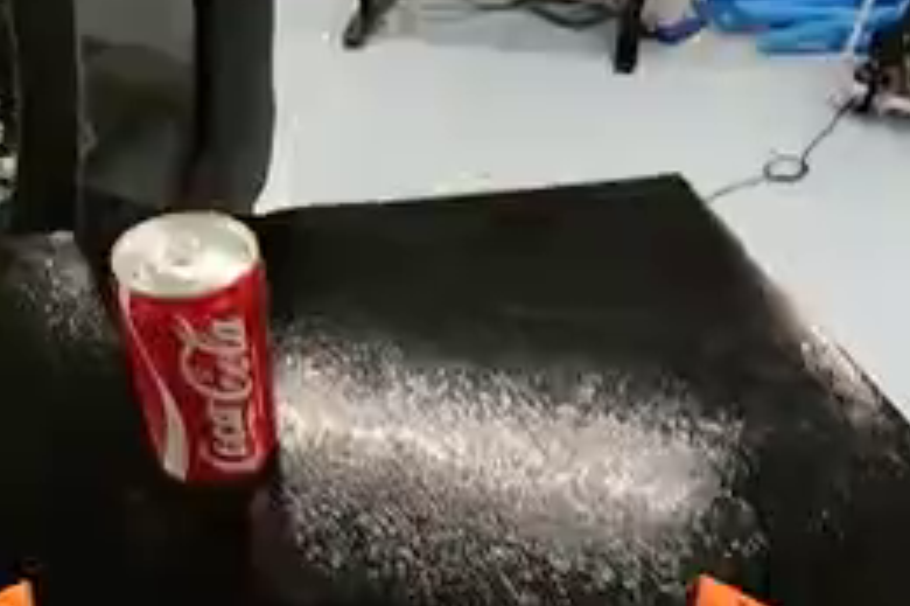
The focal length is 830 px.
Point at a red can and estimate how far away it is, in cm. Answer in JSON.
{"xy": [187, 267], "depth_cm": 32.6}
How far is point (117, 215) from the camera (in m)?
0.654
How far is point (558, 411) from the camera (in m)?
0.413
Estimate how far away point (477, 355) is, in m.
0.448
